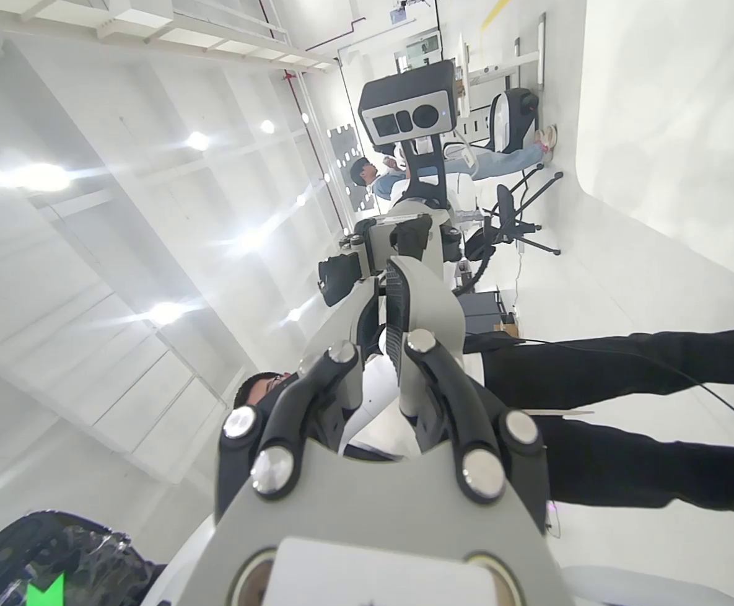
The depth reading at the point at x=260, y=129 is 4.85 m.
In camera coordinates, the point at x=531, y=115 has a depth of 2.15 m.
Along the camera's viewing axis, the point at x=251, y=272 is 4.55 m out.
